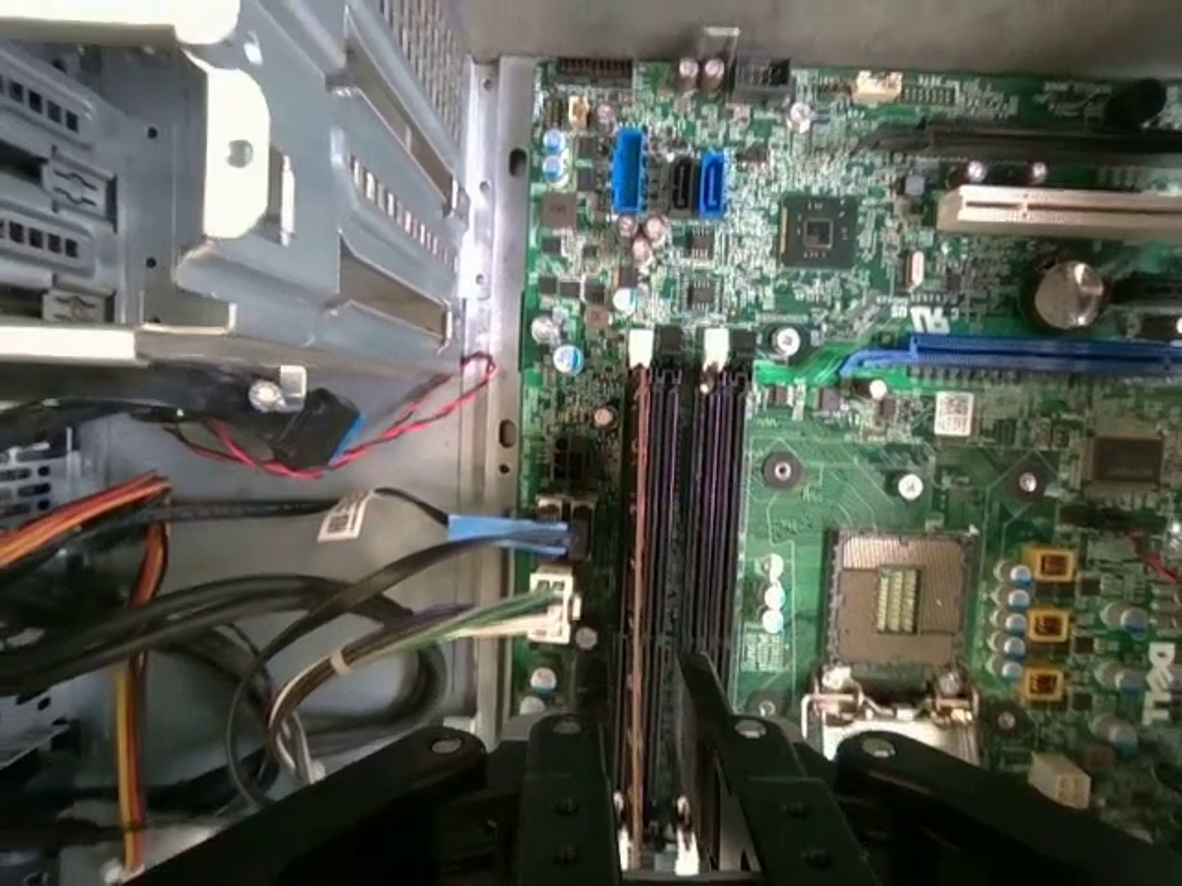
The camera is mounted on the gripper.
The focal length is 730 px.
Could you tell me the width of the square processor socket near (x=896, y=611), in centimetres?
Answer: about 4.1 cm
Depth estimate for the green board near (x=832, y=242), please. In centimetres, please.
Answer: about 21.6 cm
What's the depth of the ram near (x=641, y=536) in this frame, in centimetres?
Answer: about 21.5 cm
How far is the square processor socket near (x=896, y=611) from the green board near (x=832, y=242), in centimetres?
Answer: about 11.4 cm
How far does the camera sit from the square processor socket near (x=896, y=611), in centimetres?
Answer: about 22.4 cm
